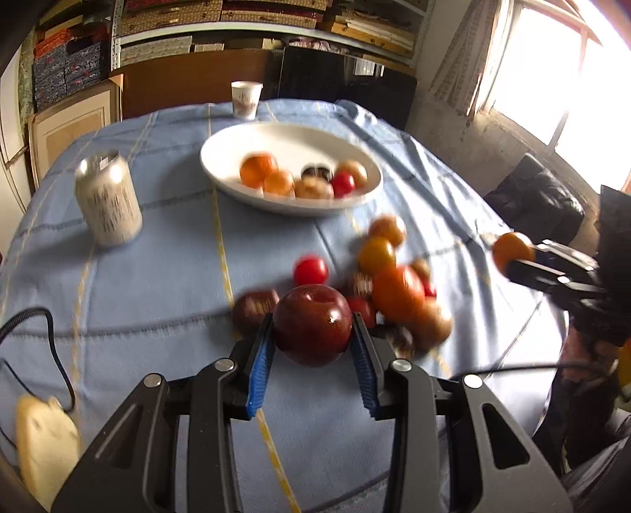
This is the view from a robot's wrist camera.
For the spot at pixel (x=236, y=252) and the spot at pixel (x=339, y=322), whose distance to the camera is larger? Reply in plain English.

The spot at pixel (x=236, y=252), by depth.

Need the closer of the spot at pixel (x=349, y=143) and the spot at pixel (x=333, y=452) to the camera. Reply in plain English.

The spot at pixel (x=333, y=452), by the look of it.

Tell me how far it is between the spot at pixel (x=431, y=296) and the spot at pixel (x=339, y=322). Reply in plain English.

approx 6.0 inches

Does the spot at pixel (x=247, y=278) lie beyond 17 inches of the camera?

no

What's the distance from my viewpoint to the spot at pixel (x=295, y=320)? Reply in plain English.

3.8 inches or so.

